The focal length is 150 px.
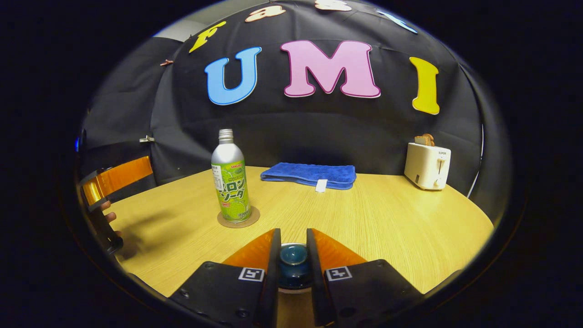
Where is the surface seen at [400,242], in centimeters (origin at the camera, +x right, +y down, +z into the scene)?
(19.6, 15.1, 17.7)

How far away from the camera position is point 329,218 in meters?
0.295

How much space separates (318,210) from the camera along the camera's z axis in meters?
0.337

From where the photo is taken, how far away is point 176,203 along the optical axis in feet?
1.086

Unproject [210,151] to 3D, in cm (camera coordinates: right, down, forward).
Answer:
(-49.0, -11.9, 77.1)

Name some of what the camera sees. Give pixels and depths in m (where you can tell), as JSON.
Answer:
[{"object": "folded blue towel", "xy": [310, 175], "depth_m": 0.575}, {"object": "bottle", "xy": [231, 182], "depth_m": 0.251}, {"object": "wooden table", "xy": [387, 218], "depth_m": 0.262}, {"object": "blue teacup lid knob", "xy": [293, 258], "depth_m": 0.093}, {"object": "white toaster", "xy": [427, 166]}]

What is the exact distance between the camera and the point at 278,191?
473 mm

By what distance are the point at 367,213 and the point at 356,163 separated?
0.370 m

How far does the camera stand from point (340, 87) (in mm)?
468

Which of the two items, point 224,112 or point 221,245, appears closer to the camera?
point 221,245

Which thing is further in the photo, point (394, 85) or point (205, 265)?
point (394, 85)

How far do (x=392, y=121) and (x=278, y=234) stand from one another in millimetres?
627

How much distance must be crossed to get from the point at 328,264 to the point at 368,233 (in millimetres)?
207

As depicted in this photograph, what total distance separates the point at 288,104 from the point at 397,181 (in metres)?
0.595

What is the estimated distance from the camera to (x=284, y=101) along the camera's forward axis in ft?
1.839

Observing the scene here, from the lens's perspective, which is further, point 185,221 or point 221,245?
point 185,221

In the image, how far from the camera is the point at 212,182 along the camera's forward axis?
547mm

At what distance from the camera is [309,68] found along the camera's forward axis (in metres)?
0.456
